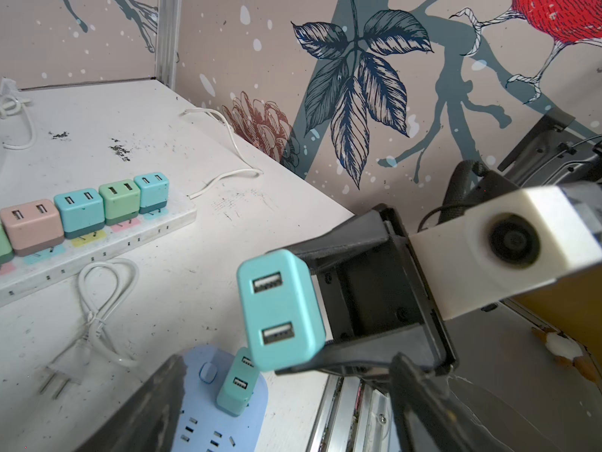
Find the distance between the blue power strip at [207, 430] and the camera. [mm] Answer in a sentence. The blue power strip at [207, 430] lies at roughly 227 millimetres from the camera.
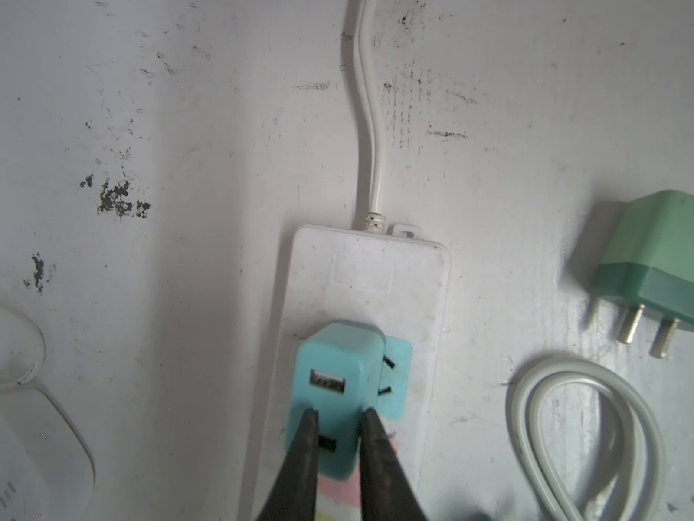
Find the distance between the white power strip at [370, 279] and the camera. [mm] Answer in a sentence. The white power strip at [370, 279] lies at roughly 139 millimetres from the camera.
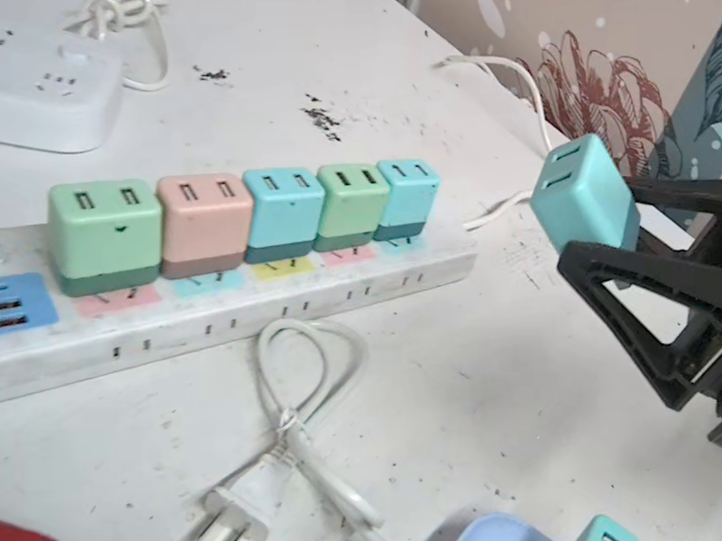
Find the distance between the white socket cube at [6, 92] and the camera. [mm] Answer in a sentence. The white socket cube at [6, 92] lies at roughly 445 millimetres from the camera.
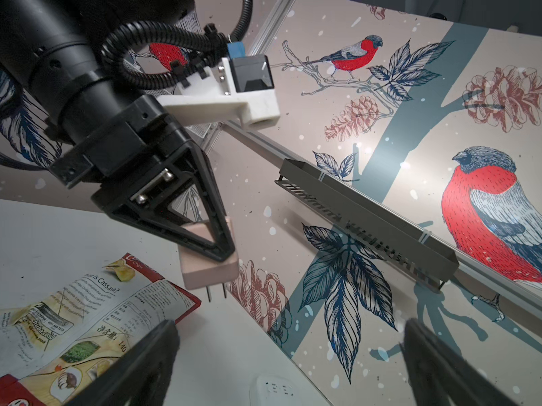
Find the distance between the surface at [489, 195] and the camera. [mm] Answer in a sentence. The surface at [489, 195] lies at roughly 474 millimetres from the camera.
